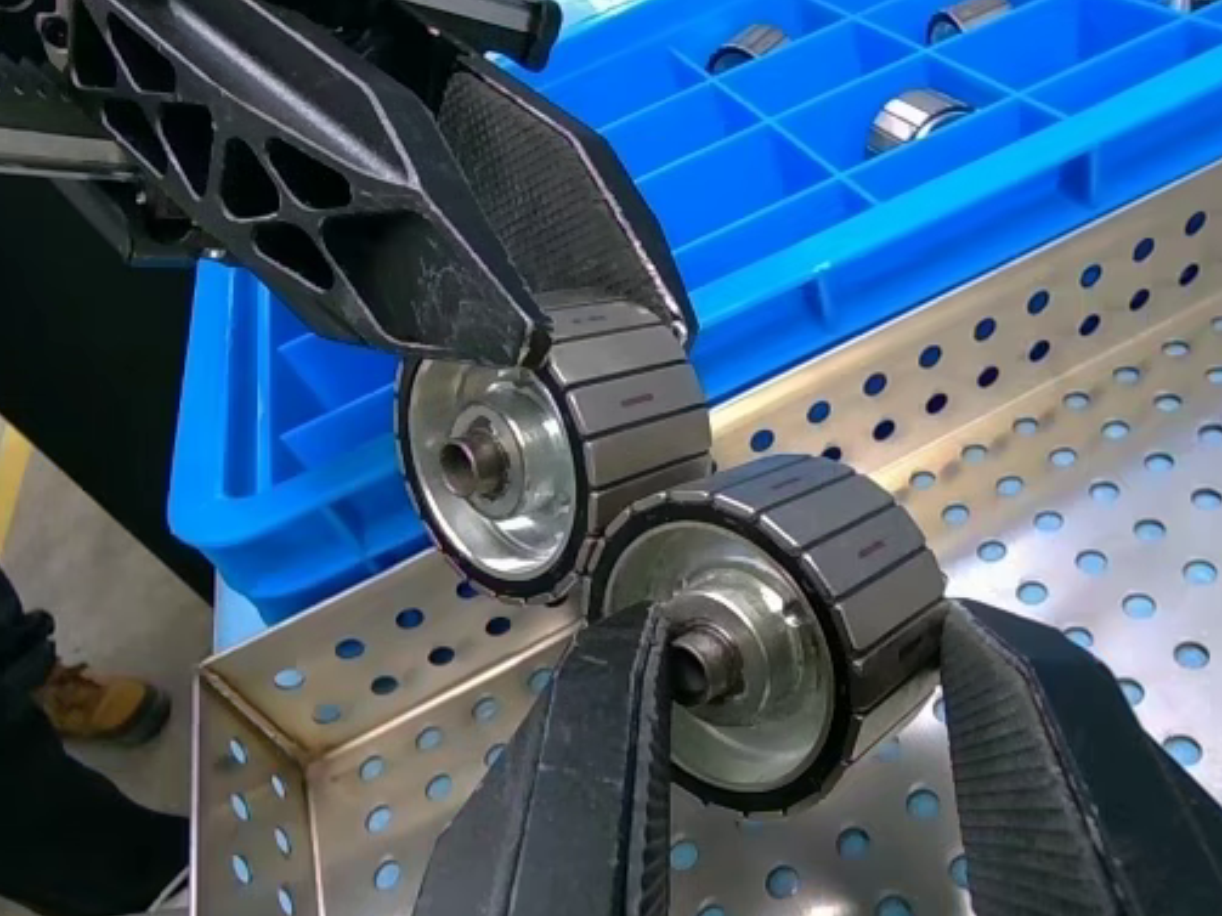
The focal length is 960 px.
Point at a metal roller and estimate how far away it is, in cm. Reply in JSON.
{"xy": [798, 584], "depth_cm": 9.9}
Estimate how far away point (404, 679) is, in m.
0.225
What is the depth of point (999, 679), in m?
0.084
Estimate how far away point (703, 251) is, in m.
0.272
